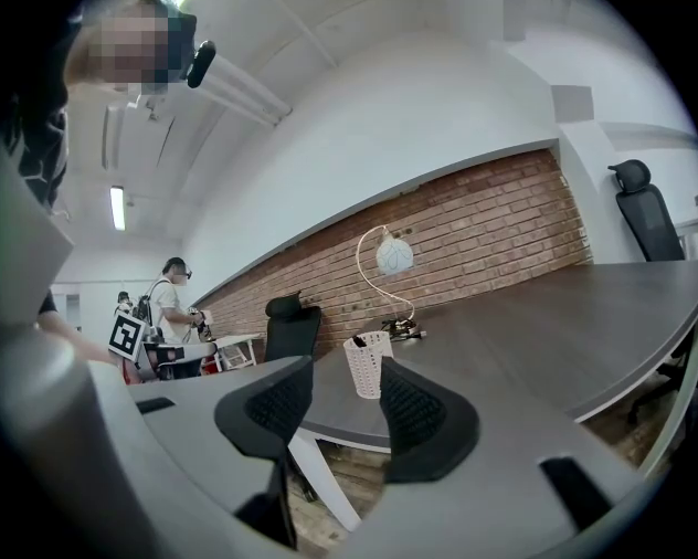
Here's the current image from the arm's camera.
- Which of the holder near (367, 365) and the spot at (244, 202) is at the front, depth-wise?
- the holder near (367, 365)
- Give me the range from the camera to the spot at (317, 272). A rough figure will do.
- approx. 48 in
- Measure how far the spot at (244, 202) and the holder near (367, 365) are from each other. A rough figure will do.
- approx. 76 in
- How far back from the lens is the spot at (362, 304)? A rough figure will do.
- approx. 42 in
